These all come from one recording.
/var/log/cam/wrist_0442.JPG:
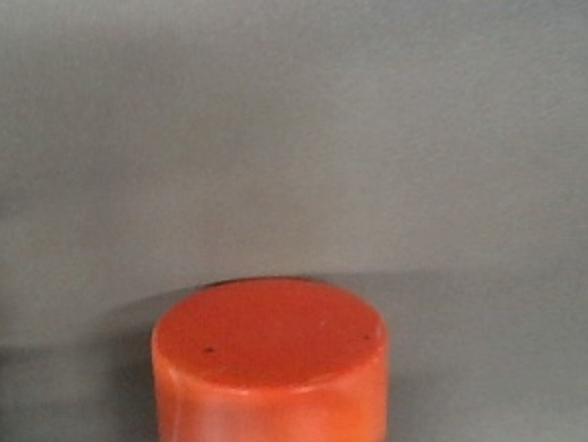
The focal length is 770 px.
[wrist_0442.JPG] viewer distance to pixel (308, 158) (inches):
6.4
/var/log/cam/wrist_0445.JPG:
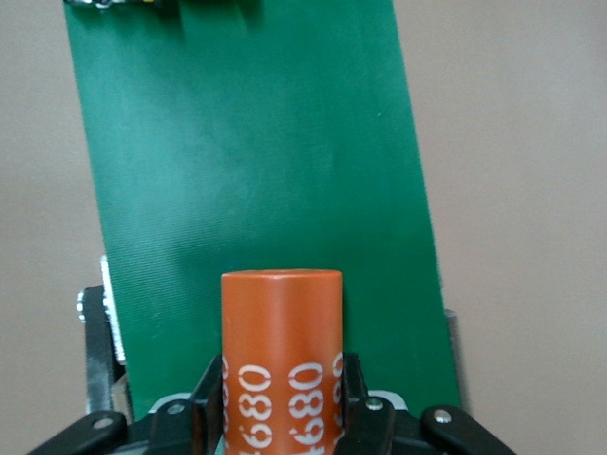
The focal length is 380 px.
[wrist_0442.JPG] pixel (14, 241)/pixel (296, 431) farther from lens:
pixel (14, 241)
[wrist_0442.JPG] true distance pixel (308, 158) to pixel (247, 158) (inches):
0.5
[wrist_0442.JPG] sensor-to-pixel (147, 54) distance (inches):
5.9
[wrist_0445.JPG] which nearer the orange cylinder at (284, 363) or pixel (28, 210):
orange cylinder at (284, 363)
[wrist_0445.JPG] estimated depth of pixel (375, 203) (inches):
7.0
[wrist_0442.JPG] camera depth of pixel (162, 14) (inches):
5.8
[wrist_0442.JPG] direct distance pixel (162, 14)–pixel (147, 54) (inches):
0.3
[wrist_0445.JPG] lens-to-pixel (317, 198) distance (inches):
6.9
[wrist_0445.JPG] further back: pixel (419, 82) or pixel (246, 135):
pixel (419, 82)
